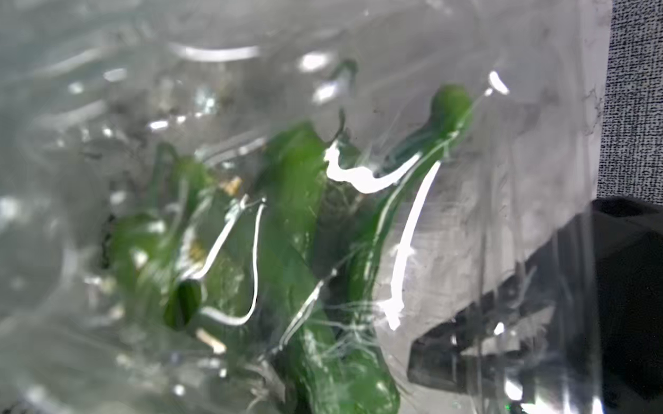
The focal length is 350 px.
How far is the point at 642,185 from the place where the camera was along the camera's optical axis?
0.51 meters

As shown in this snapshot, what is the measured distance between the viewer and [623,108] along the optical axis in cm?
49.6

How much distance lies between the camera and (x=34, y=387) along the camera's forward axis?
0.256 ft

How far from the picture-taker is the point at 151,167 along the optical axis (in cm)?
9.3

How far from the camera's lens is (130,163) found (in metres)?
0.09

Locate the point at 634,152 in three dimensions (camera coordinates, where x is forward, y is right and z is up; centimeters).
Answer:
(50.5, 37.1, 6.3)

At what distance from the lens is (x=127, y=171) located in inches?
3.48

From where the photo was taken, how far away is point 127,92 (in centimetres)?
8.7

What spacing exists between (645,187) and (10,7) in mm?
637

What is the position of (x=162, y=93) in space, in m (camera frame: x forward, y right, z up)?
(0.093, -0.047, 0.030)

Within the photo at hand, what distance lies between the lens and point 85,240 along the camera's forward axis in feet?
0.27

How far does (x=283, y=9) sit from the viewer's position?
119 mm

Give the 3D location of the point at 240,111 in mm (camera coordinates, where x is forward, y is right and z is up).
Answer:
(110, -29, 28)
